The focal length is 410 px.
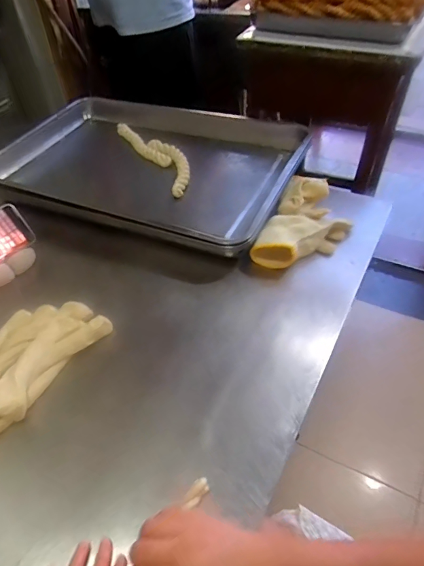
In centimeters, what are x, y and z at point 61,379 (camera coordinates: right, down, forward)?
(-20.0, 12.9, 52.1)

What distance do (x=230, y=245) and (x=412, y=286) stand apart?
1.222m

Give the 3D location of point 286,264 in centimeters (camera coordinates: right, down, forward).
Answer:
(11.4, -2.6, 64.4)

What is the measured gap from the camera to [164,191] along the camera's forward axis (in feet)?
2.691

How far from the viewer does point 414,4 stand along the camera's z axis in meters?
0.948

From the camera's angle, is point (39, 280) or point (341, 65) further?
point (341, 65)

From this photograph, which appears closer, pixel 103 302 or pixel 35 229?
pixel 103 302

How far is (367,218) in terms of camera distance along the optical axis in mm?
771

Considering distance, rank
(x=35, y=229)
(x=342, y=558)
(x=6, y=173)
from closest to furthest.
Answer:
(x=342, y=558)
(x=35, y=229)
(x=6, y=173)

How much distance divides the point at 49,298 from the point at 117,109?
1.965ft

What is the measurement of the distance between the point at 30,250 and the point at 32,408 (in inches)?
12.36

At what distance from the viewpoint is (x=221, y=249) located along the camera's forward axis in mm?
656

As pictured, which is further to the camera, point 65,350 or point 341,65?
point 341,65

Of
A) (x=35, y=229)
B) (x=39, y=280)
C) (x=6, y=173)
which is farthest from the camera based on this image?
(x=6, y=173)

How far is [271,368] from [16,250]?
47.1 cm

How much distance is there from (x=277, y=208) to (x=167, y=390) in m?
0.376

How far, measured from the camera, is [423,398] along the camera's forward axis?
1.417m

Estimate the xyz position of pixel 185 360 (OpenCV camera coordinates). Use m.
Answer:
(-0.036, 0.103, 0.533)

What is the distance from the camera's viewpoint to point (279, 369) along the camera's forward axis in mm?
541

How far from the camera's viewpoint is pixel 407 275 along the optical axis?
1606 mm

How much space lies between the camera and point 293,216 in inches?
27.18

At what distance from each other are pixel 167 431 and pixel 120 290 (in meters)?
0.261

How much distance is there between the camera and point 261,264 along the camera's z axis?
66.1cm
